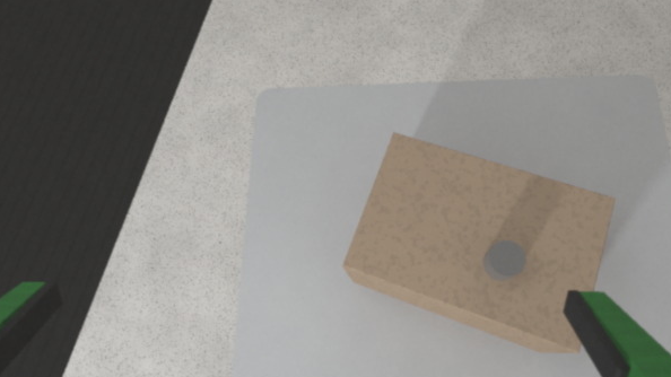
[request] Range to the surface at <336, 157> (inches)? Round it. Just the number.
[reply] 17
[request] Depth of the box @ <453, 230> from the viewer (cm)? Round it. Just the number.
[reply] 32
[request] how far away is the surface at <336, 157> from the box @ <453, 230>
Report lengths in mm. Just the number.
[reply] 157
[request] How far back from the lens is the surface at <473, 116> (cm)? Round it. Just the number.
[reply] 44
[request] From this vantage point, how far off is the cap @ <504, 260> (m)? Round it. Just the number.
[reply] 0.29
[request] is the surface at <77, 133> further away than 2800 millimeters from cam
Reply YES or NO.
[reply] NO.
